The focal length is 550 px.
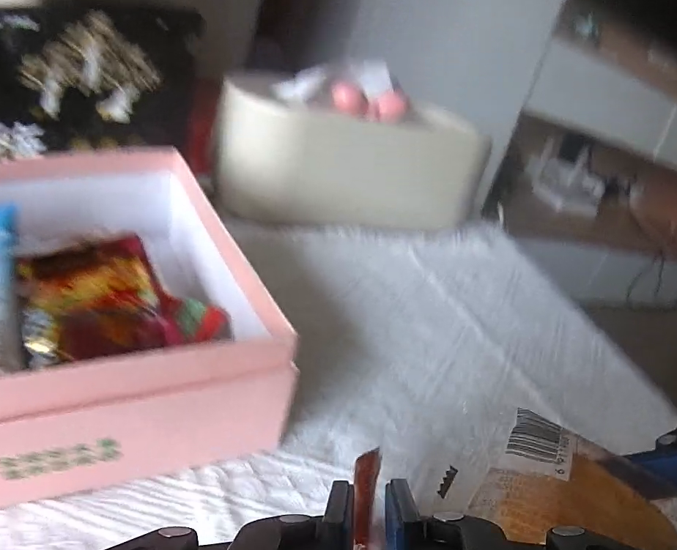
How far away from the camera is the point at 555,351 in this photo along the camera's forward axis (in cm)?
38.5

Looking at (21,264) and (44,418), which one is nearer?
(44,418)

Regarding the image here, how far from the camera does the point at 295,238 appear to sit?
429mm

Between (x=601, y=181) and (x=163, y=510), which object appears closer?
(x=163, y=510)

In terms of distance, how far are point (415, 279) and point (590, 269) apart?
1376 millimetres

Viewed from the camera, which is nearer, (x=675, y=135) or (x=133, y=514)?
(x=133, y=514)

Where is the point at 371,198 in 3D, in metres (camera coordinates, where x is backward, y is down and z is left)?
(-0.452, -0.063, -0.026)

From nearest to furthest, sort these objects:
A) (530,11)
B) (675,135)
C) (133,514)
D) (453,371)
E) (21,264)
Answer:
(133,514) → (21,264) → (453,371) → (530,11) → (675,135)

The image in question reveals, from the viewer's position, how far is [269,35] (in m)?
1.17

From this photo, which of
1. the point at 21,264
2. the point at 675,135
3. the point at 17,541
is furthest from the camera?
the point at 675,135

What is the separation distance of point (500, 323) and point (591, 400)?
9.0 cm

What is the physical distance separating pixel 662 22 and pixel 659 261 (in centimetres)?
83.6

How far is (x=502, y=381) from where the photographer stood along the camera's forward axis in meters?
0.34

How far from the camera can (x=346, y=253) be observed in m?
0.43

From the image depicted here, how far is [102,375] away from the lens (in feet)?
0.58

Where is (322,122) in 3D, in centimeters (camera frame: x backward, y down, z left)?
(-39.9, -11.4, 1.2)

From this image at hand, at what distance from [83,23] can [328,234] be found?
0.26 m

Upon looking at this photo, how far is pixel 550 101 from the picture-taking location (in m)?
1.21

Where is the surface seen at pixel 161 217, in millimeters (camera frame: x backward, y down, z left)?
(-361, -41, 120)

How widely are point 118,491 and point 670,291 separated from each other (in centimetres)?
210.9

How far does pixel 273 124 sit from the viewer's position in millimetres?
393

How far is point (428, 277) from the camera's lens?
1.411 ft

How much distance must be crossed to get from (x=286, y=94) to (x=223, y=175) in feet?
0.27
